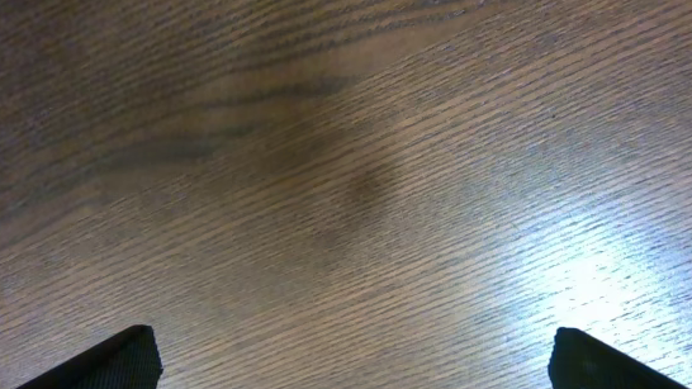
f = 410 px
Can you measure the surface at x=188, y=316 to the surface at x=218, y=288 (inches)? 0.7
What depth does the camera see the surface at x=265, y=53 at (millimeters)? 143
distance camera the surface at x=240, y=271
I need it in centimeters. 15.8
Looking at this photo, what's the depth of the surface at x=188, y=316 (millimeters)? 162
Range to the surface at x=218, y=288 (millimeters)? 160
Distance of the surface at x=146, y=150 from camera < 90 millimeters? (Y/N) N.
